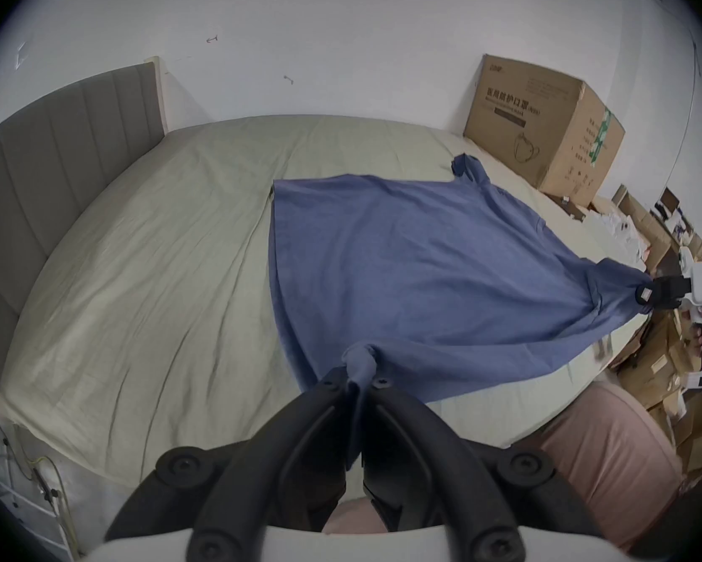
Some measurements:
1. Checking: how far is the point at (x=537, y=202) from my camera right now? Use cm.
about 59.7 centimetres
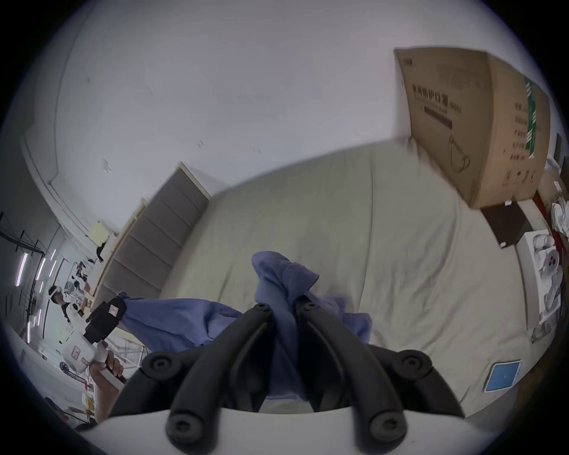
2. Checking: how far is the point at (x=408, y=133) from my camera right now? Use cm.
about 68.3 centimetres
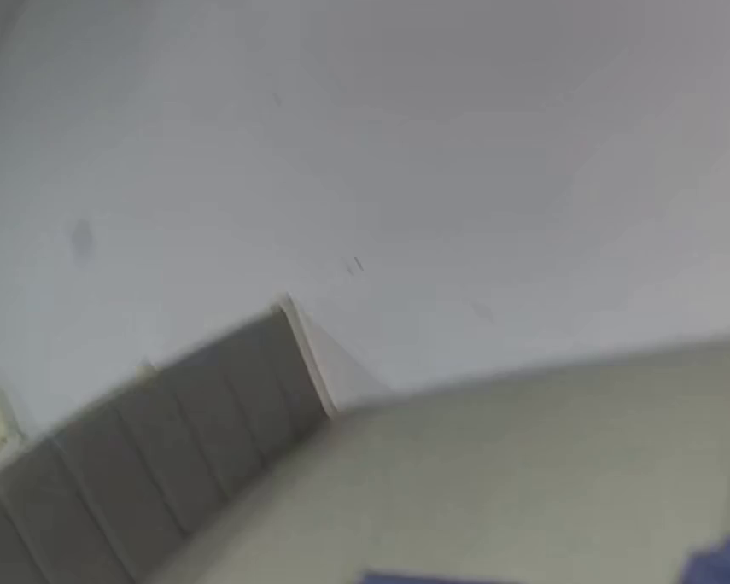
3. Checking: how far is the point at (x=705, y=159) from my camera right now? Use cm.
about 87.9 centimetres
